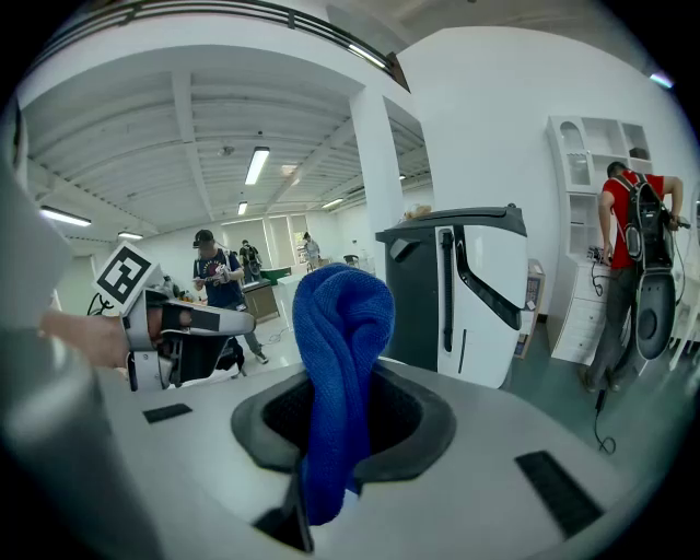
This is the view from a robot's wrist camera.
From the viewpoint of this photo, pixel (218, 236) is 419.6 centimetres away.
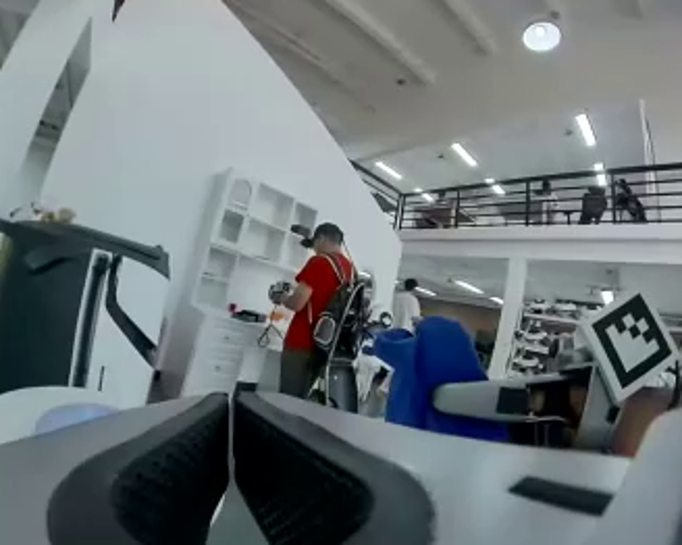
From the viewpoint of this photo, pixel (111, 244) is 90.5 centimetres away.
